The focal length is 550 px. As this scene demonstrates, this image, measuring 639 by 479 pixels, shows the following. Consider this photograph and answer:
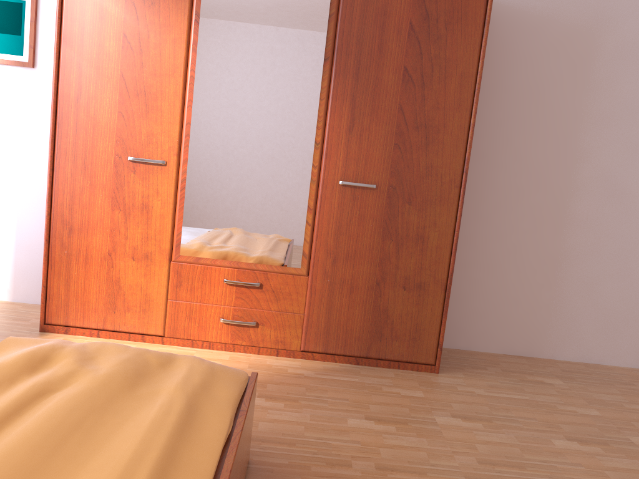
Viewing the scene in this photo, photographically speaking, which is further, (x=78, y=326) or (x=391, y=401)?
(x=78, y=326)

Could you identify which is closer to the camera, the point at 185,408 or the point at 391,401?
the point at 185,408

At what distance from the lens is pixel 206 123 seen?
8.66 ft

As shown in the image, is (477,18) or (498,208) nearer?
(477,18)

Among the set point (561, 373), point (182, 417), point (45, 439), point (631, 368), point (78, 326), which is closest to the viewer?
point (45, 439)

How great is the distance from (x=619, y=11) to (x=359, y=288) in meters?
2.11

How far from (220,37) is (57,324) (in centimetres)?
162

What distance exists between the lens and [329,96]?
2.65 meters

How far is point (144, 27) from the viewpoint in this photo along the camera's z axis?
259 centimetres

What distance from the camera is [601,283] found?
10.6 ft

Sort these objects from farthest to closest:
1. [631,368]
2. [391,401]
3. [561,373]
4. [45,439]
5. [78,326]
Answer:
1. [631,368]
2. [561,373]
3. [78,326]
4. [391,401]
5. [45,439]

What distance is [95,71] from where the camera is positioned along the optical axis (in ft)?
8.56

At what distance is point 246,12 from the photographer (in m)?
2.58

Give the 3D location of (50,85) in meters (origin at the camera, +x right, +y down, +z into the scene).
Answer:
(-1.49, -0.85, 3.06)

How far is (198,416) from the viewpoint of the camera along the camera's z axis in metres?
1.36

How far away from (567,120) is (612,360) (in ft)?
4.73

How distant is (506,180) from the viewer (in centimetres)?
316

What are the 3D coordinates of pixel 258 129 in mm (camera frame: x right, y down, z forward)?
(-294, -526, 2645)

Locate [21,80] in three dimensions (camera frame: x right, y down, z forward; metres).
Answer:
(-1.64, -0.88, 3.05)

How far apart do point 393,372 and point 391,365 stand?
0.05m

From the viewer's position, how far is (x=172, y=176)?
2.67m

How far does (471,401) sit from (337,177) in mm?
1207

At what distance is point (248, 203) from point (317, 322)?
0.69 meters
